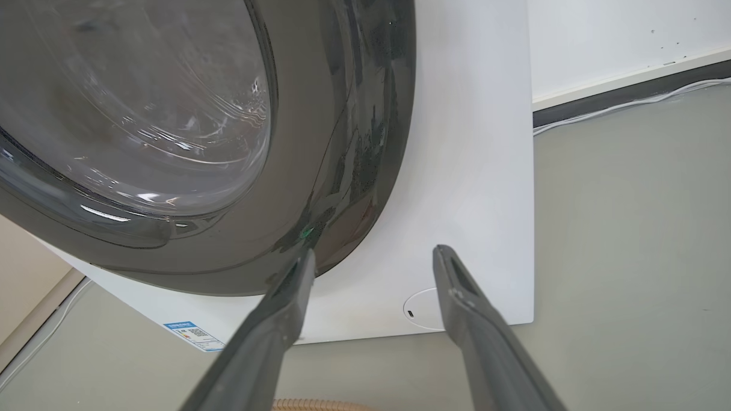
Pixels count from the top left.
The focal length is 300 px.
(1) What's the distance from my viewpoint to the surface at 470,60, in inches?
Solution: 6.3 in
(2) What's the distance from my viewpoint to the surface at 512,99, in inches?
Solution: 6.8 in
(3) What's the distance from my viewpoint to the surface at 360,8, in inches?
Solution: 5.0 in
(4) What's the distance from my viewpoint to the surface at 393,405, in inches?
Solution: 15.1 in
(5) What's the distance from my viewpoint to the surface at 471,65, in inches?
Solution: 6.4 in
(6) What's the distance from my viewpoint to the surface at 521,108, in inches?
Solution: 7.0 in
